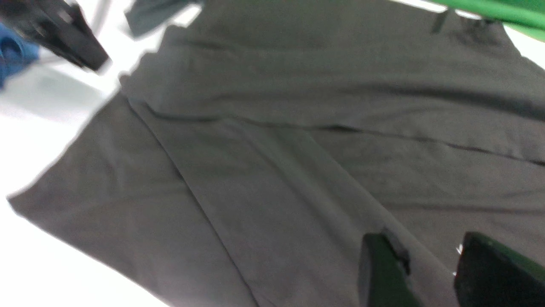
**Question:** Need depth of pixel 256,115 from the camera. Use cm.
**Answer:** 43.9 centimeters or so.

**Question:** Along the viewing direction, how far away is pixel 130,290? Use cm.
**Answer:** Roughly 36.5 centimeters.

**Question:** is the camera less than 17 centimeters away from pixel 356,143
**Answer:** No.

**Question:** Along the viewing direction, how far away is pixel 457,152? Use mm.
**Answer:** Close to 412 millimeters.

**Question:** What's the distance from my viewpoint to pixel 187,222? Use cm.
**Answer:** It's about 38.9 centimeters away.

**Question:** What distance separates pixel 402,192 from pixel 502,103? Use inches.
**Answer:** Approximately 6.5 inches.

